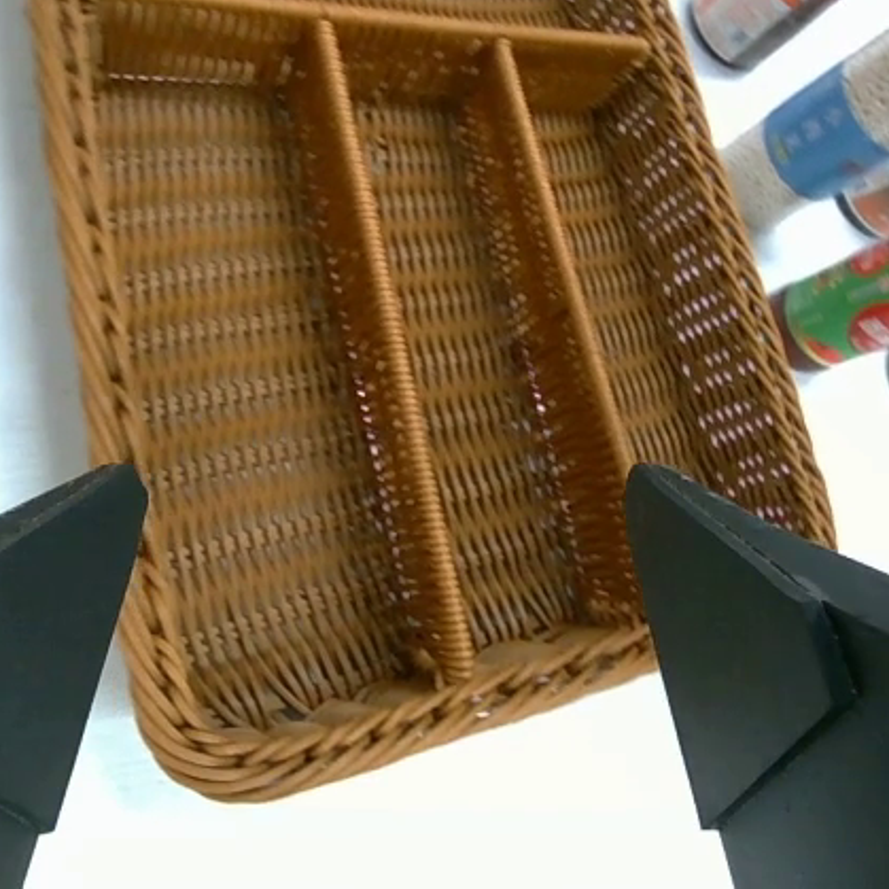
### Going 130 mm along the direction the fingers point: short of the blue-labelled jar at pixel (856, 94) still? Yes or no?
yes

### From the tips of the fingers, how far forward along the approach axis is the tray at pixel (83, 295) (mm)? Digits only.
102

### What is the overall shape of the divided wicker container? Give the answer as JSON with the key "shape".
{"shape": "rectangular with rounded corners"}

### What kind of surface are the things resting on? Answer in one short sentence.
They are resting on a plain white surface.

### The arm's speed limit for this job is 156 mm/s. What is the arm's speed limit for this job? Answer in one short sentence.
The arm's speed limit is 156 mm/s.

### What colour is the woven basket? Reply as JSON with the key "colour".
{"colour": "brown"}

